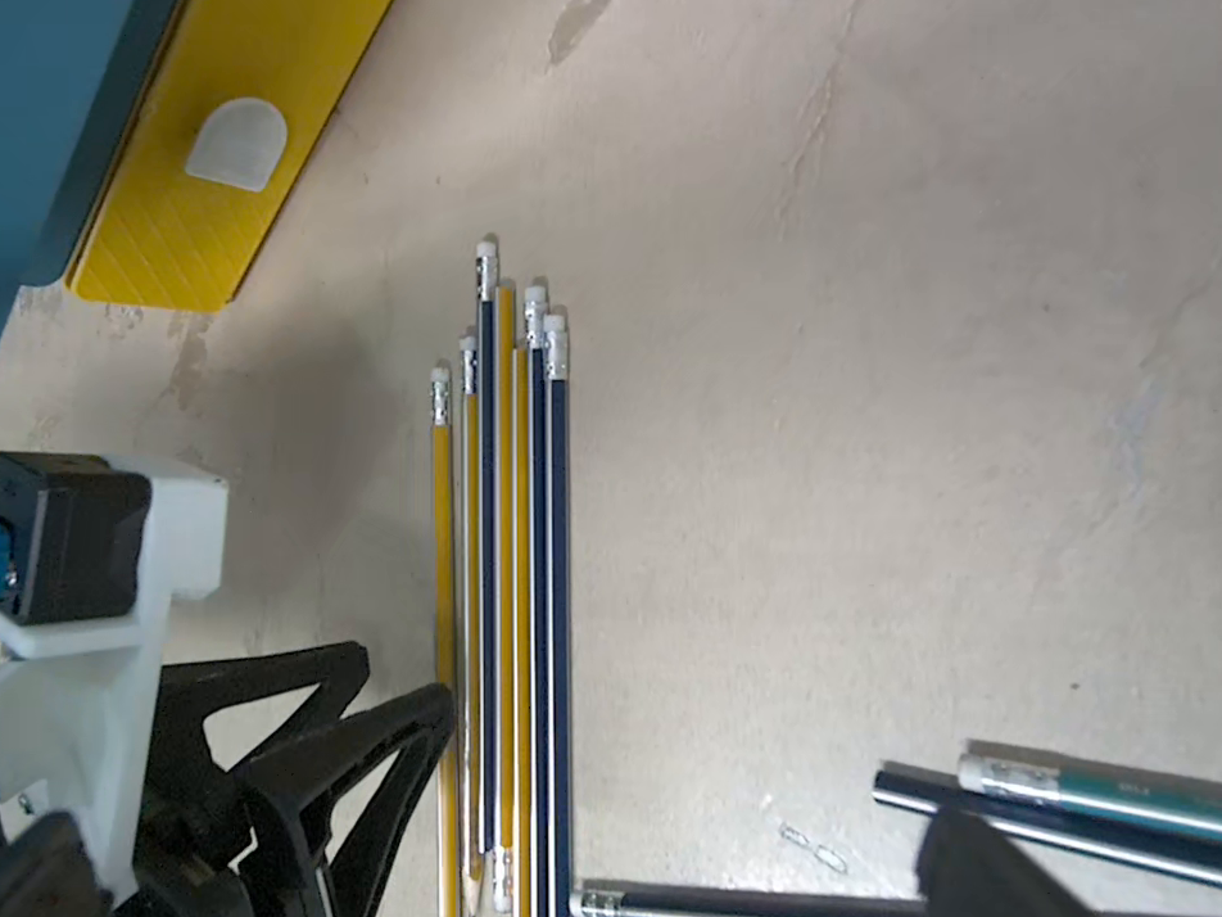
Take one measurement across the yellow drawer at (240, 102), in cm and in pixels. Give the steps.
True size ≈ 6.7 cm
Opposite edges: (159, 66), (318, 136)
Size in the image = √((318 - 159)² + (136 - 66)²) = 174 px
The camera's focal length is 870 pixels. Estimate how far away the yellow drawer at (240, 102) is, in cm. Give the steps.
Distance = focal length · true size / size in the image = 870 · 6.7 / 174 = 33.5 cm
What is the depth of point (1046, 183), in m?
0.191
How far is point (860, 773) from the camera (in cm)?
21.1
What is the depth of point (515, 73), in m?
0.299
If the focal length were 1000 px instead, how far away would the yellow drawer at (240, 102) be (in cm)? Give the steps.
Distance = focal length · true size / size in the image = 1000 · 6.7 / 174 = 38.5 cm
